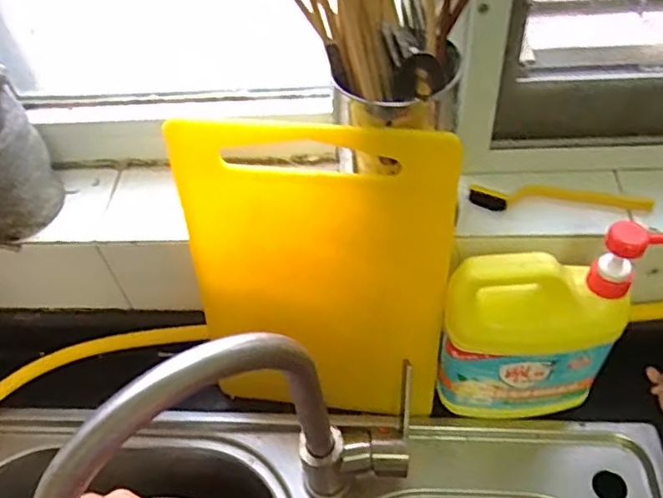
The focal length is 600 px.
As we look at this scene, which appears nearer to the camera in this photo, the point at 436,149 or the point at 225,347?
the point at 225,347

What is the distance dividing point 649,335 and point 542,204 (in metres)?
0.20

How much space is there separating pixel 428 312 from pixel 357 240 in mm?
92

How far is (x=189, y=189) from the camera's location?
48.8 centimetres

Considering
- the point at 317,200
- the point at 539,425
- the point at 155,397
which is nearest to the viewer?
the point at 155,397

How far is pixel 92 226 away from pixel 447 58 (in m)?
0.37

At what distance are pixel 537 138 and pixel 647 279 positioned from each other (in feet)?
0.55

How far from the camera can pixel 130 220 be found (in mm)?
592

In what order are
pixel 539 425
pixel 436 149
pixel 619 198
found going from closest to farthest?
1. pixel 436 149
2. pixel 619 198
3. pixel 539 425

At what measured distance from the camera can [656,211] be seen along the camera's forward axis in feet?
1.80

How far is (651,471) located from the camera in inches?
21.94

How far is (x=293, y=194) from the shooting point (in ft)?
1.60

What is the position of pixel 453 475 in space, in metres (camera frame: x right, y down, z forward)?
(0.143, 0.265, 0.704)

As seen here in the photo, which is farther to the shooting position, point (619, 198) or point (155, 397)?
point (619, 198)

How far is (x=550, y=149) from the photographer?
57.9cm

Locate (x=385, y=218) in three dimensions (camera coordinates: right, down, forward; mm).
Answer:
(43, -24, 481)

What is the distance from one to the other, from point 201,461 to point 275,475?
0.469ft

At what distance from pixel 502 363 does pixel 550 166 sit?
20.0 cm

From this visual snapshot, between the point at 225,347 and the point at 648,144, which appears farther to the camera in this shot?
the point at 648,144

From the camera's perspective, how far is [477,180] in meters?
0.57

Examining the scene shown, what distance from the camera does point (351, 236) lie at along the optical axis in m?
0.50

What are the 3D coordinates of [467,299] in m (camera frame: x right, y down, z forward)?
(0.109, 0.040, 0.482)

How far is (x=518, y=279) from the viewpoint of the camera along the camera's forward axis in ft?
1.53
